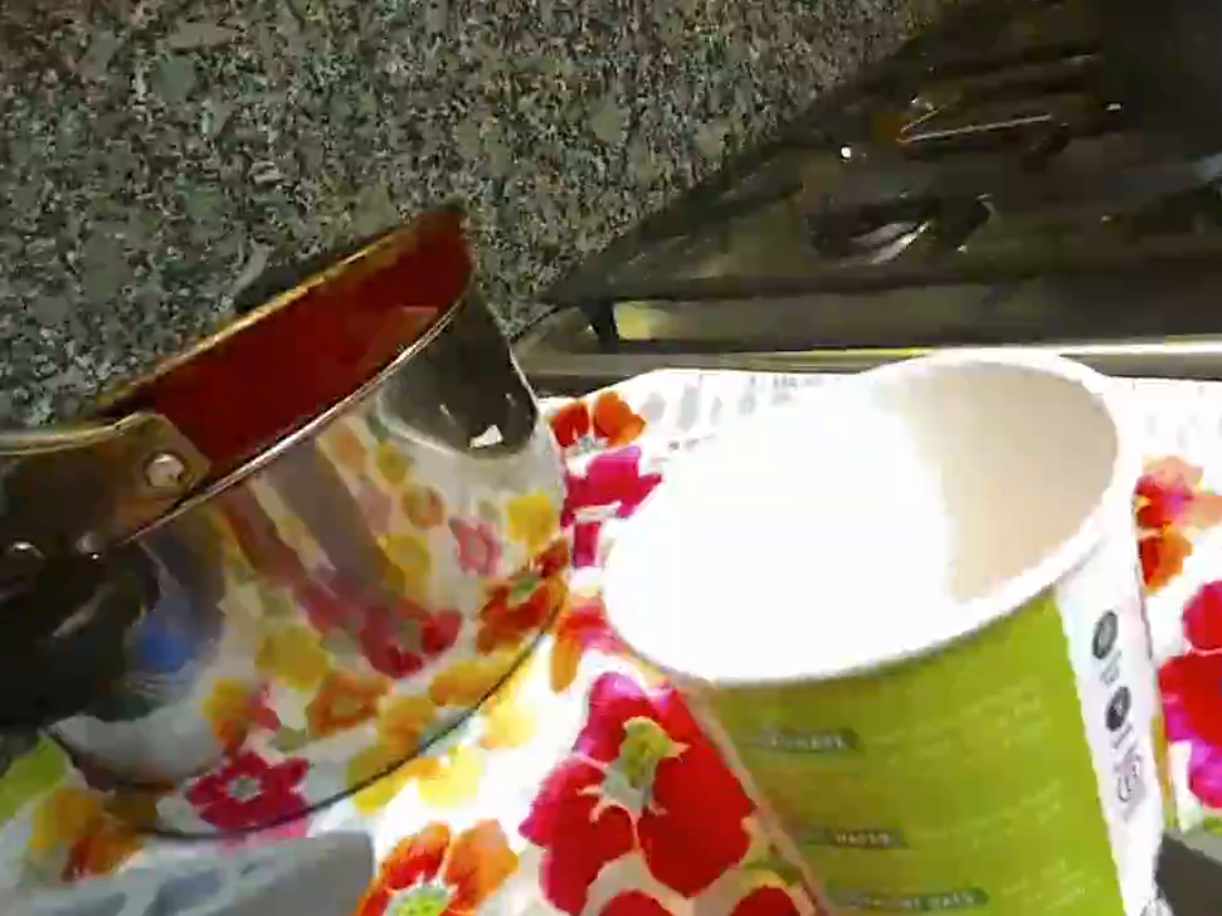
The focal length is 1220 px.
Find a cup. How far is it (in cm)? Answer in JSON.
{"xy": [889, 580], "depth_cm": 22.7}
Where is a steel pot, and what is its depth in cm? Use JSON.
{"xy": [285, 555], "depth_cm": 31.1}
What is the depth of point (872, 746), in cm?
16.7
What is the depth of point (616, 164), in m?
0.738
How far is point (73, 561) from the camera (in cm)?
26.5
